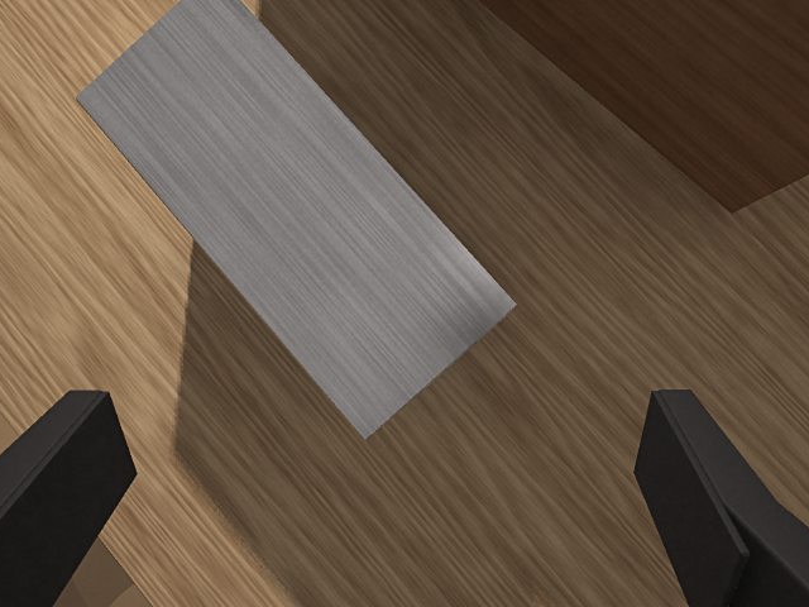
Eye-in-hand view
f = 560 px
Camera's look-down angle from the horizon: 81°
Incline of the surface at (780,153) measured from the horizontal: 90°
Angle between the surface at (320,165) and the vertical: 90°
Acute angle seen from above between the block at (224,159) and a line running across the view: 49°
